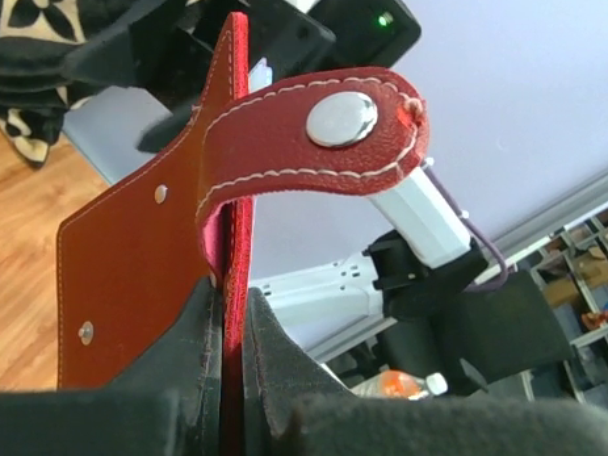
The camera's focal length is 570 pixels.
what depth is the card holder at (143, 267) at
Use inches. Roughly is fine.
~7 inches.
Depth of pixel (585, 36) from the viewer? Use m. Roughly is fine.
~0.76 meters.
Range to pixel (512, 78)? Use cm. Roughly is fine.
~80 centimeters.
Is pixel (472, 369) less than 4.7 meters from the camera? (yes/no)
Yes.
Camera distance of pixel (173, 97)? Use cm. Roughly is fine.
~37 centimeters.
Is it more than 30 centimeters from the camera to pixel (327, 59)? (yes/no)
Yes.
